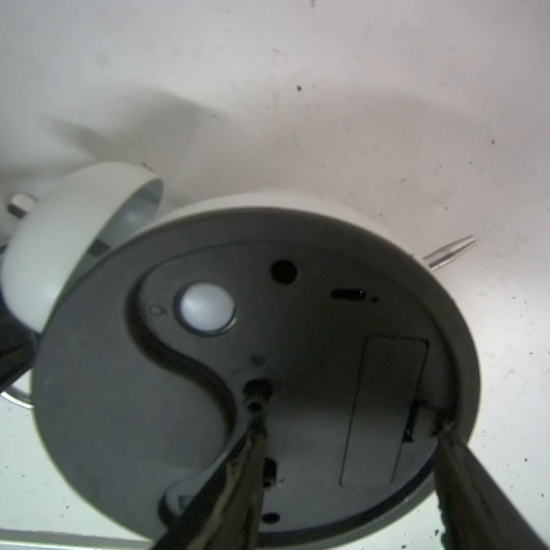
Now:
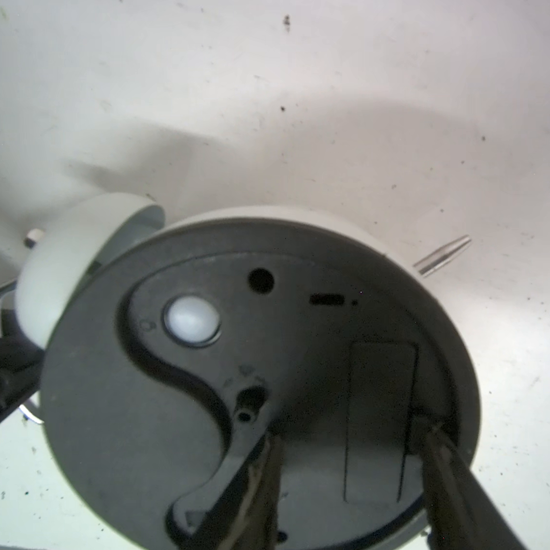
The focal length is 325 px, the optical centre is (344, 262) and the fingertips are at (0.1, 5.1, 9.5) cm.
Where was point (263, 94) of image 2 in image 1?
[279, 70]
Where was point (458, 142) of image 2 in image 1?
[469, 142]
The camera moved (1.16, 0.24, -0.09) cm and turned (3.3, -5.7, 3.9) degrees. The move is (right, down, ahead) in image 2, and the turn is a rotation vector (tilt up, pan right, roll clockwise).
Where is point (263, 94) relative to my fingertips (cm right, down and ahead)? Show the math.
Same point in image 1: (279, 70)
Lens distortion: small
Without the rotation = (279, 70) rotated by (-3.3, 5.7, -3.9) degrees = (302, 101)
Disparity in x = 302 − 263 = 39 px
Pixels from centre = 302 − 344 = -42 px
Depth = (focal length × move right − pixels from centre × move ahead) / disparity = (325 × 1.16 − (-42) × (-0.09)) / 39 = (377 − 3.78) / 39 = 373.22 / 39 = 9.6 cm
Right of the camera ≈ -2.4 cm
Down from the camera ≈ -4.6 cm
Offset = (right, down, depth) − fingertips = (-2.4, -4.6, 9.6) − (0.1, 5.1, 9.5) = (-2.5, -9.7, 0.1) cm
If I closed now, would that point be between the fingertips? no
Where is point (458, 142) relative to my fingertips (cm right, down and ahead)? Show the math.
Same point in image 1: (469, 142)
Lens distortion: small
Without the rotation = (469, 142) rotated by (-3.3, 5.7, -3.9) degrees = (496, 149)
Disparity in x = 496 − 458 = 38 px
Pixels from centre = 496 − 344 = 152 px
Depth = (focal length × move right − pixels from centre × move ahead) / disparity = (325 × 1.16 − 152 × (-0.09)) / 38 = (377 − (-13.68)) / 38 = 390.68 / 38 = 10.3 cm
Right of the camera ≈ 3.6 cm
Down from the camera ≈ -3.5 cm
Offset = (right, down, depth) − fingertips = (3.6, -3.5, 10.3) − (0.1, 5.1, 9.5) = (3.5, -8.6, 0.8) cm
If I closed now, would that point be between the fingertips? no
